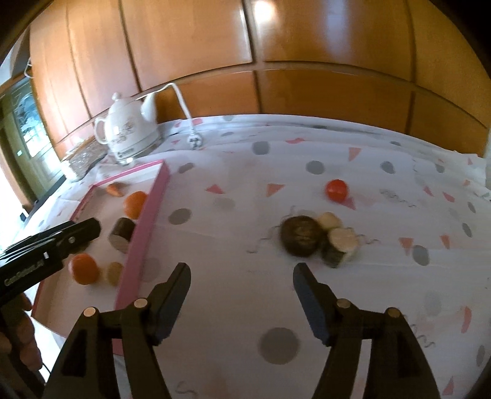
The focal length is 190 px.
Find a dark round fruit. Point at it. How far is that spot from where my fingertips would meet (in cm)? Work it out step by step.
Where the fingertips would meet: pixel (243, 265), depth: about 12.9 cm
Dark round fruit: pixel (302, 235), depth: about 16.6 cm
Forward = object depth - fingertip depth = 16.6 - 12.9 = 3.7 cm
Right of the fingertips: about 5.5 cm
Down from the fingertips: about -1.6 cm
Distance = sqrt(forward^2 + right^2 + down^2) = sqrt(3.7^2 + 5.5^2 + (-1.6)^2) = 6.8 cm
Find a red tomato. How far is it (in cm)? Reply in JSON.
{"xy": [336, 190], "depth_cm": 21.3}
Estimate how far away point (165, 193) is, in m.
0.28
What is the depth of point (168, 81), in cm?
41.6
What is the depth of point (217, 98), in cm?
42.8
